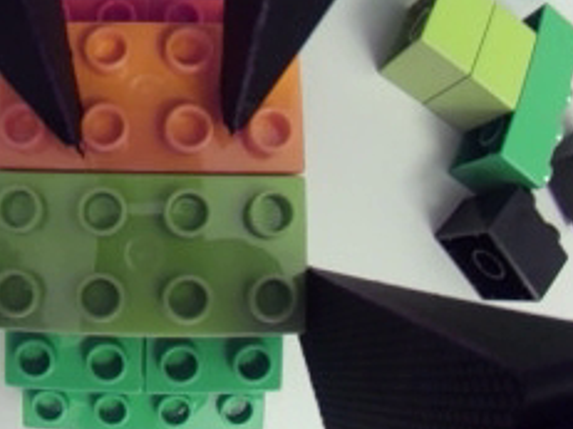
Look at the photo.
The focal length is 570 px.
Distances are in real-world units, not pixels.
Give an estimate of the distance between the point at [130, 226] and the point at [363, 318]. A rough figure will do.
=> around 5 cm
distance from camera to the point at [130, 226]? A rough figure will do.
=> around 12 cm
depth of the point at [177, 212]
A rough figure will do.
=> around 12 cm
